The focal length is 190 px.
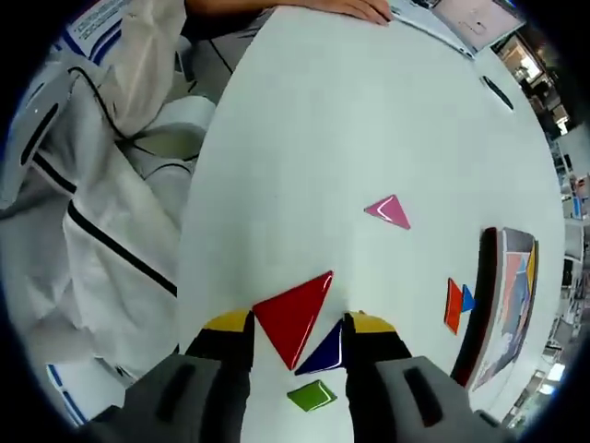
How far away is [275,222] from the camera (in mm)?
131

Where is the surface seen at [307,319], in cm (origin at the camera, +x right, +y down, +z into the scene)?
(0.6, 6.7, 12.3)

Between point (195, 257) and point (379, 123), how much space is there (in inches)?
7.19

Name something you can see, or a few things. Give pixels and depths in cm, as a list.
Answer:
- white table [369, 111]: 14.4 cm
- red triangle [295, 313]: 12.3 cm

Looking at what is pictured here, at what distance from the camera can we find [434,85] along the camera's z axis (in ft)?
0.509

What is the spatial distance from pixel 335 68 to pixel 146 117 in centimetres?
29.0

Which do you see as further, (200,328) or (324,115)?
(324,115)

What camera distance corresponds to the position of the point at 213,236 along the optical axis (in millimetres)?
129

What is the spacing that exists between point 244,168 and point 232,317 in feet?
0.330

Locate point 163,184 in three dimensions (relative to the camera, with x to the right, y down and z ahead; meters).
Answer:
(-0.170, -0.049, 0.201)

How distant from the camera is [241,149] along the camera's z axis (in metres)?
0.138

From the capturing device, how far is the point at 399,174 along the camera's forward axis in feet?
0.449

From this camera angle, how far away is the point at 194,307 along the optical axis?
12.2 centimetres

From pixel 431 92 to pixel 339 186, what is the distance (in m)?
0.185

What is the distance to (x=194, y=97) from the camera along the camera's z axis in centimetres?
22.6

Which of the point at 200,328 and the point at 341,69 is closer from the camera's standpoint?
the point at 200,328

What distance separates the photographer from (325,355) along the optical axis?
0.119 m
